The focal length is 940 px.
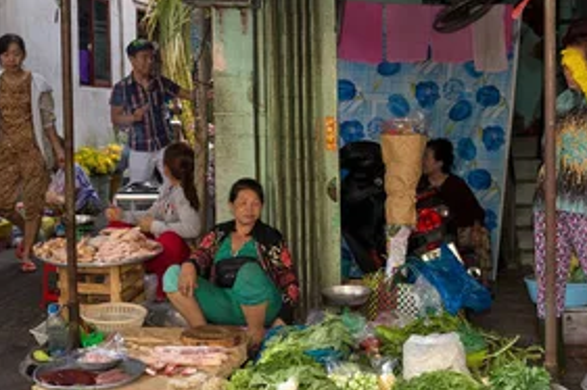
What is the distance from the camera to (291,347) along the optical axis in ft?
16.8

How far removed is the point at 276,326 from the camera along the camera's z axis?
19.2ft

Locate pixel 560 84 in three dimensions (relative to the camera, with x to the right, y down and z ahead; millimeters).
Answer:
(2918, -1213, 10060)

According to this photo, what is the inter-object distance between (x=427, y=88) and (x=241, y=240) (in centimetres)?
370

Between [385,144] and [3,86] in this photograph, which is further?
[3,86]

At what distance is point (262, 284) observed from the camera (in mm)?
5935

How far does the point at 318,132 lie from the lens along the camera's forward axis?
6.91 meters

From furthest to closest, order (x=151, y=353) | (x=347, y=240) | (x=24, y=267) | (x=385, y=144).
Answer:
(x=24, y=267)
(x=347, y=240)
(x=385, y=144)
(x=151, y=353)

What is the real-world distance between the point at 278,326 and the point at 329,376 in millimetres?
1022

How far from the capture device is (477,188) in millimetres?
9037

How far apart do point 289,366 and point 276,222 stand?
6.52ft

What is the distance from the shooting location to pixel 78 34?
16586 millimetres

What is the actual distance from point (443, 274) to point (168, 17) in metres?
2.94

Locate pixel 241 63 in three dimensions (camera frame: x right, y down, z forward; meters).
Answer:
(-0.36, -0.93, 6.72)

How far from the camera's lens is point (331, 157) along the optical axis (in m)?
6.90

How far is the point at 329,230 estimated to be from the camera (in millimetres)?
6940

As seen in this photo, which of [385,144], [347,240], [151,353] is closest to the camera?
[151,353]

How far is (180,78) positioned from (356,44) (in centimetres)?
208

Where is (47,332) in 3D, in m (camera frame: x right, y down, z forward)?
(-1.53, 0.86, 6.07)

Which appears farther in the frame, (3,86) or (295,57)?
(3,86)

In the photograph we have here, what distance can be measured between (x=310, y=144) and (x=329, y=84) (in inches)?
18.3

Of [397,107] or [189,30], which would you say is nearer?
[189,30]

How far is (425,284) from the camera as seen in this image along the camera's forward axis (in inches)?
265
